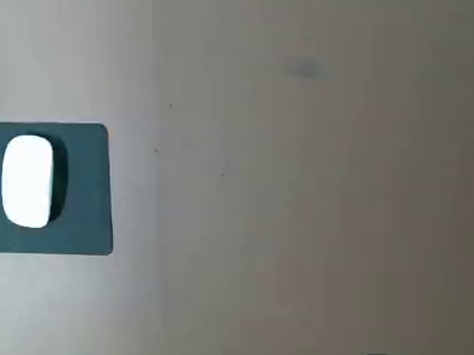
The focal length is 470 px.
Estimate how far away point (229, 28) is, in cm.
53.4
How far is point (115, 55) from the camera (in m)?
0.546
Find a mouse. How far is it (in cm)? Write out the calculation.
Position in the image: (29, 156)
Edges: (24, 226), (30, 134)
Apparent span = sqrt((30 - 24)^2 + (226 - 134)^2) = 92 px
Real span ≈ 11.3 cm
Depth = focal length * real span / apparent span = 470 * 11.3 / 92 = 57.7 cm
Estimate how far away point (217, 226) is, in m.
0.570
